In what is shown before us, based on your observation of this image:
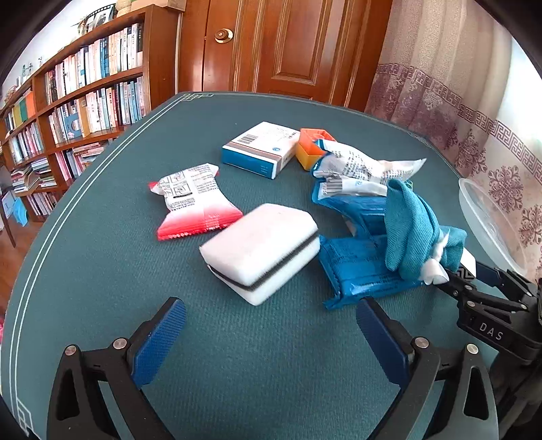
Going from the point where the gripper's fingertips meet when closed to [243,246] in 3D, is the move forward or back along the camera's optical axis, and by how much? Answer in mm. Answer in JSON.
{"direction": "back", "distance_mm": 21}

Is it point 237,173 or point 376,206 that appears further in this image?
point 237,173

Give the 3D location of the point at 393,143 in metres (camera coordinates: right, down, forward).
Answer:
(0.259, -0.202, 0.360)

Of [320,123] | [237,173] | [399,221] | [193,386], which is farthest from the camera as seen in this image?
[320,123]

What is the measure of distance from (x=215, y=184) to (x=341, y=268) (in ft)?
0.363

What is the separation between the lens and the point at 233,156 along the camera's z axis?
0.677ft

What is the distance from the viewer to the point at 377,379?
0.098 m

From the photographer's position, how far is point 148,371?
0.060 meters

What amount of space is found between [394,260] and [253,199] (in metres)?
0.128

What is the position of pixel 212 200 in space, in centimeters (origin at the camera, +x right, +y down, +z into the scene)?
(-4.4, -2.7, 14.8)

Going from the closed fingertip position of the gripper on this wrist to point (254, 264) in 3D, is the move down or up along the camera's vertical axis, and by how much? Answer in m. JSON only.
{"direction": "up", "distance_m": 0.022}

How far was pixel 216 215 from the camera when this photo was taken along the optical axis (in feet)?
0.495

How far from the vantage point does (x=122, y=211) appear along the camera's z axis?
0.159m

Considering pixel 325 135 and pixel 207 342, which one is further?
pixel 325 135

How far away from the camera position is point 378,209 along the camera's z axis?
15.5 cm

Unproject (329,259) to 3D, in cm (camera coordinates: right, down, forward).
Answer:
(3.7, 1.4, 13.2)

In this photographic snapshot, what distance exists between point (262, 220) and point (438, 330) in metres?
0.169

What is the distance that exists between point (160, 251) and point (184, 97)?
1.510 ft

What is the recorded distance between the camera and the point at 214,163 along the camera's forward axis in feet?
0.710

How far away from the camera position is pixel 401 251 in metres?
0.113

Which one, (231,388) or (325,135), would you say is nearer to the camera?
(231,388)

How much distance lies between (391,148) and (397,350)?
15.99 inches

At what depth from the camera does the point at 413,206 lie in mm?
105

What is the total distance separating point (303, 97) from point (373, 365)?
37.16 inches

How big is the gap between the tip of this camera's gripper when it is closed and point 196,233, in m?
0.073

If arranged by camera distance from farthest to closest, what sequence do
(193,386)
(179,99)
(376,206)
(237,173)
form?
(179,99) → (237,173) → (376,206) → (193,386)

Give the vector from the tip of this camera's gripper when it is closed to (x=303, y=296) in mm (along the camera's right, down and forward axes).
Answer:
(20, 4, 2)
